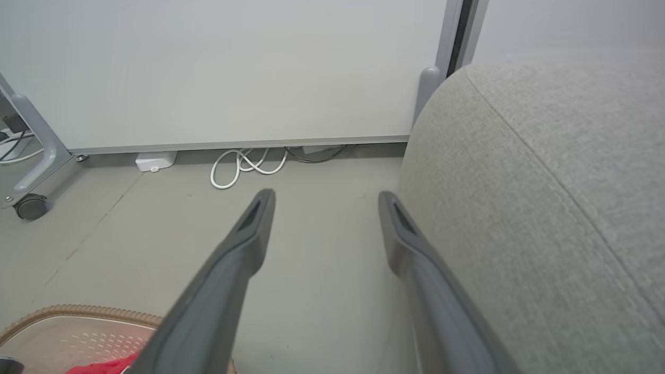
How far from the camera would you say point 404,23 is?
1.570 ft

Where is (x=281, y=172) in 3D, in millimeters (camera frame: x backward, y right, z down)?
(-687, -135, -39)

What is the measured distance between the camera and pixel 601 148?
5.16 inches

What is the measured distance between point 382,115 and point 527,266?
0.526 meters

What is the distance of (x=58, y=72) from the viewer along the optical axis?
0.534 meters

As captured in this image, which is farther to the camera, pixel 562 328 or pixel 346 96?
pixel 346 96

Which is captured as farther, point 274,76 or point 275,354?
point 274,76

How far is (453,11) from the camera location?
0.465 meters

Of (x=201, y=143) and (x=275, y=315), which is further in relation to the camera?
(x=201, y=143)

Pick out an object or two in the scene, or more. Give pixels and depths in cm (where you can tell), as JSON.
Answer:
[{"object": "seat", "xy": [548, 181], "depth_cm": 13.5}, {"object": "caster wheel", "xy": [29, 206]}, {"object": "coiled white cable", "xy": [246, 162]}, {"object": "basket", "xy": [71, 313], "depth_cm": 27.1}]

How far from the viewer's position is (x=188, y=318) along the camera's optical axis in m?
0.058

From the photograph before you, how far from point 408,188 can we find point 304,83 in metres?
0.360

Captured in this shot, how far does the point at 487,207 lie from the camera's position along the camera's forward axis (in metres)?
0.162

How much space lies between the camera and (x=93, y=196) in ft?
2.116

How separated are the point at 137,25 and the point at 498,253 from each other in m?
0.672

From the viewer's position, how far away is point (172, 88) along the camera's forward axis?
562 millimetres

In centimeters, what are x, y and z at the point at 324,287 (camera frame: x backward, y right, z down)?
(-45.0, -1.5, 17.3)

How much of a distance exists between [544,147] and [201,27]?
0.574 m
